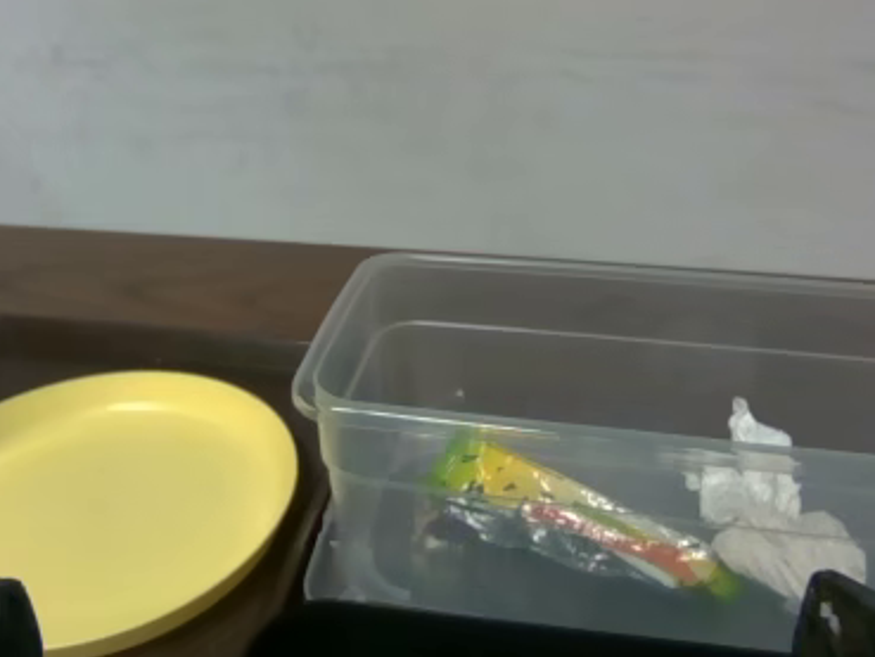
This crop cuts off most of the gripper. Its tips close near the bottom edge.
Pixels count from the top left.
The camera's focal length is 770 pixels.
Give me the side offset to the yellow plate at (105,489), measured from the fingertips. Give it in inches.
5.6 left

Is the wrapper at (527,508) less than 4 inches away from the gripper tips or not? Yes or no?
no

